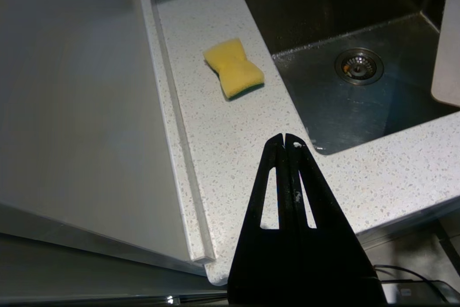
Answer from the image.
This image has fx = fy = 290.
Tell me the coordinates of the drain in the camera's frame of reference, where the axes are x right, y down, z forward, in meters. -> (0.240, -0.210, 0.699)
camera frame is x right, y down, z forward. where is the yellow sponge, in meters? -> (-0.030, -0.109, 0.400)
